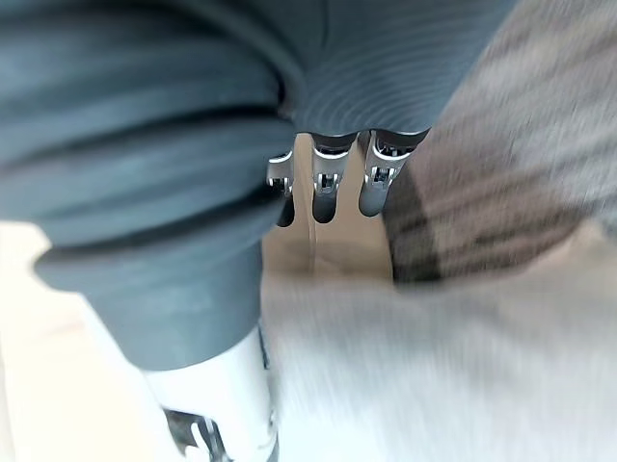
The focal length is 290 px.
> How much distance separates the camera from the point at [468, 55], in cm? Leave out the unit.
6.6
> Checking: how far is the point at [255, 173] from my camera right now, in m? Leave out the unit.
0.061
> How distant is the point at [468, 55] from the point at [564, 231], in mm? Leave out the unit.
332
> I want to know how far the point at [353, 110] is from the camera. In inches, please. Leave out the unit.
3.0
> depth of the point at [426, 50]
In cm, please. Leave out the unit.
6.2
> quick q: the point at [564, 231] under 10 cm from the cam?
no
